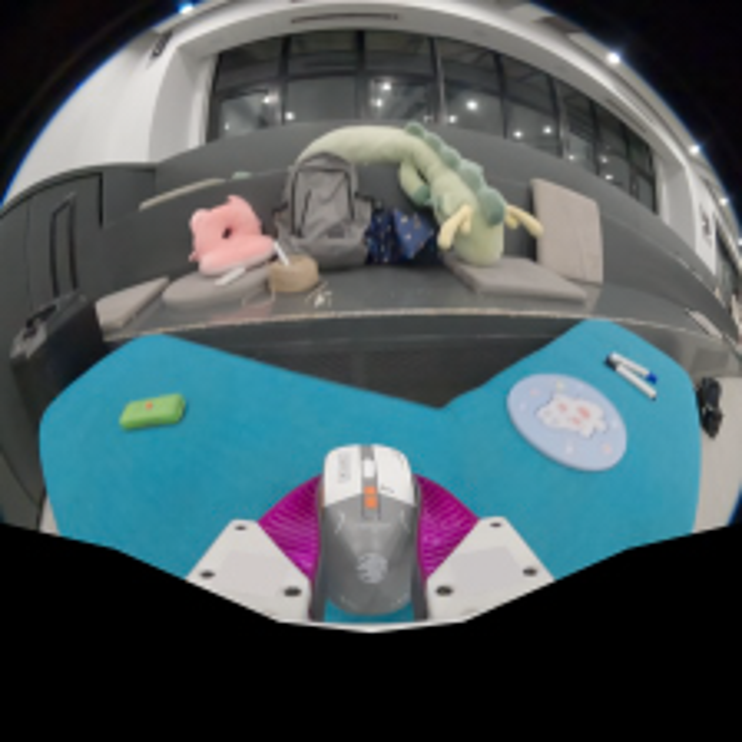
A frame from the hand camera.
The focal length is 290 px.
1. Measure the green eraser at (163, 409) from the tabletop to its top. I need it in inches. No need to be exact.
1 in
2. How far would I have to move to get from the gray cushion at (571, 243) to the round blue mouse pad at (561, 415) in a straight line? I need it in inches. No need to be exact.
46 in
